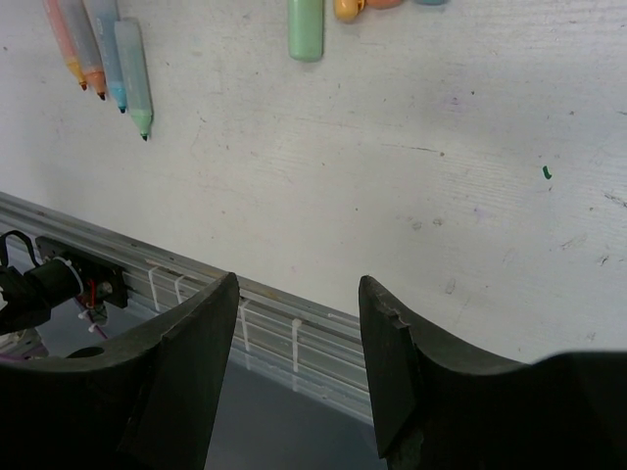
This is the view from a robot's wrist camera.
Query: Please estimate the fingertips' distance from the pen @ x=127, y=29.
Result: around 313 millimeters
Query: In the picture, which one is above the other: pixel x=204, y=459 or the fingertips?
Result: the fingertips
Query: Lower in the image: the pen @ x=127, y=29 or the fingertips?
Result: the fingertips
